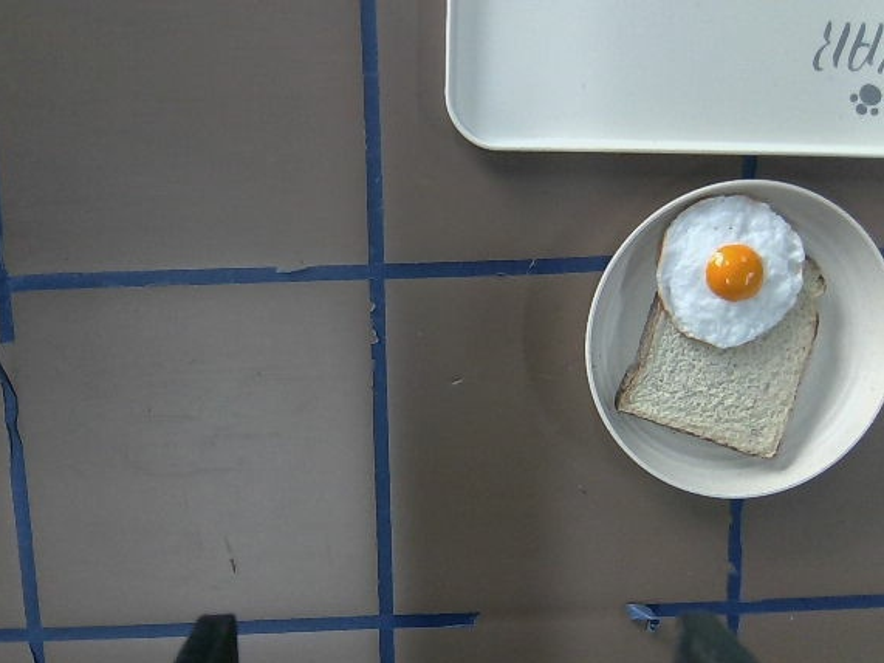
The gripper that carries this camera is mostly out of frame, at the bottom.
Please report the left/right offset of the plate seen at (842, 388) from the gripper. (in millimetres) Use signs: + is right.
+278
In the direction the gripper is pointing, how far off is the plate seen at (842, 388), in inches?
12.4
